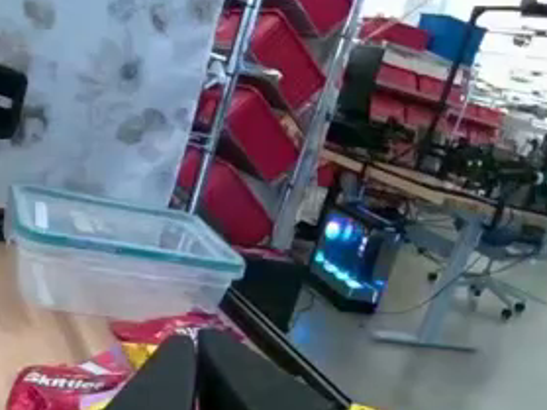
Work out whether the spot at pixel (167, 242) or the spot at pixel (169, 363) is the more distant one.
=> spot at pixel (167, 242)
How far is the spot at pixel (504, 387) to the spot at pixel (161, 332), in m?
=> 3.081
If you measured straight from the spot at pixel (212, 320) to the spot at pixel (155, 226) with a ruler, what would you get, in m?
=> 0.163
